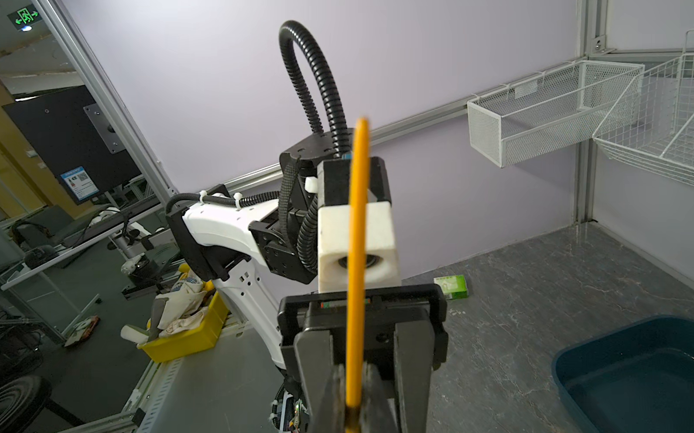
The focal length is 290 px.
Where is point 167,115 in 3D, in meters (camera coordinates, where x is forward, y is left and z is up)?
(0.670, 0.406, 0.215)

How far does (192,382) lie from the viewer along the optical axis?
77.0 centimetres

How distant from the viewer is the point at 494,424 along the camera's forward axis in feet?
1.579

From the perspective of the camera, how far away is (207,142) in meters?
0.698

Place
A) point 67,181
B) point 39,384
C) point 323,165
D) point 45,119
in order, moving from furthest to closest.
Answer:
point 39,384 > point 67,181 > point 45,119 > point 323,165

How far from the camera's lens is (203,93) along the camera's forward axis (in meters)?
0.653

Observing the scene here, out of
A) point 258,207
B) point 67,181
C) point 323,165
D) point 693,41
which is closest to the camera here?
point 323,165

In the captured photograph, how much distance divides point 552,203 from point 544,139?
12.86 inches

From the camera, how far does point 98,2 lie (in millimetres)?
577

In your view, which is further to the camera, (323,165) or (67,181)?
(67,181)

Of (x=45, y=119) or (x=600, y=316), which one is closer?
(x=600, y=316)

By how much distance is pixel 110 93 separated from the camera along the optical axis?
634 mm

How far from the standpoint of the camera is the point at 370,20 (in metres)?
0.609

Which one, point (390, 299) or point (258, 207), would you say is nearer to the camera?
point (390, 299)

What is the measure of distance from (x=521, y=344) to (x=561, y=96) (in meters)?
0.515

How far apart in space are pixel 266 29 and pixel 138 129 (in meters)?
0.365

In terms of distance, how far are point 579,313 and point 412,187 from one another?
1.408ft

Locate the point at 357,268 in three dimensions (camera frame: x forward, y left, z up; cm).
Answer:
(7.4, -0.3, -1.2)

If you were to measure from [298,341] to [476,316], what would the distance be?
0.607 m

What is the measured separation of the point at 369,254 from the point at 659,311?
2.400ft

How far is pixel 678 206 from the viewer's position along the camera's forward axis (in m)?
0.572

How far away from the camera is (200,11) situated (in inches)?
23.28

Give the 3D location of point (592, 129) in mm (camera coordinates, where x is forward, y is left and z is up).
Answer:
(564, -477, 158)
